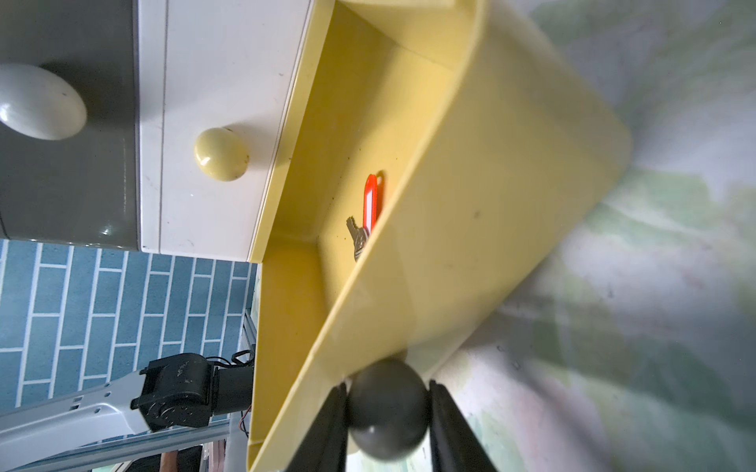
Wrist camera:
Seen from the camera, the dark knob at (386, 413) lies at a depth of 3.1 in.
